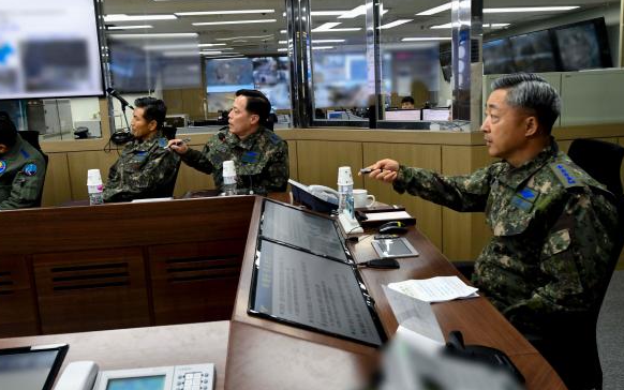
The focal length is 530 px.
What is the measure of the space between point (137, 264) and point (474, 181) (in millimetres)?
1397

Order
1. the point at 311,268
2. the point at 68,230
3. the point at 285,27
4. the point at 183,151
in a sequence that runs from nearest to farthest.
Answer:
the point at 311,268 → the point at 68,230 → the point at 183,151 → the point at 285,27

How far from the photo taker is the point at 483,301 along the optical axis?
54.2 inches

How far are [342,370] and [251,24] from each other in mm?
5326

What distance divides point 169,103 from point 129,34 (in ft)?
2.29

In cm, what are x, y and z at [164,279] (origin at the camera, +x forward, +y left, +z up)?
(220, 62, -35)

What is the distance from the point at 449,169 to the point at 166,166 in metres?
1.94

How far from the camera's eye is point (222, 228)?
2.23 m

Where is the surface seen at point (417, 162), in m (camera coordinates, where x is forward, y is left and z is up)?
(3.97, -0.78, 0.24)

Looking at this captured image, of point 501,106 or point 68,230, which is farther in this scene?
point 68,230

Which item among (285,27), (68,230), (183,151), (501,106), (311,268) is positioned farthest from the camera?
(285,27)

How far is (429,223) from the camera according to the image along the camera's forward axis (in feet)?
13.0

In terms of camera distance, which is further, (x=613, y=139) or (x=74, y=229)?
(x=613, y=139)

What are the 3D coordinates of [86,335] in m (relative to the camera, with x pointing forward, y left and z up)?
(1.28, 0.55, -0.34)

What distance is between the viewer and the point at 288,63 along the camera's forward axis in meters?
4.88

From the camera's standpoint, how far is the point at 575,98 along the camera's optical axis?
3.71 m

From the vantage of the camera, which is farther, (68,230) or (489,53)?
(489,53)

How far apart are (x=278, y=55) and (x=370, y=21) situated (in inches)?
40.9

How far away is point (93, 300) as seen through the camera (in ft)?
7.09

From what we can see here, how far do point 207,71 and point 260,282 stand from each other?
14.2ft

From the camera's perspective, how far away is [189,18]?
17.3ft

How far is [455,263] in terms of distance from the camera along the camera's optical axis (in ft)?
7.07

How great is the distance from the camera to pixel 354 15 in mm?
4544
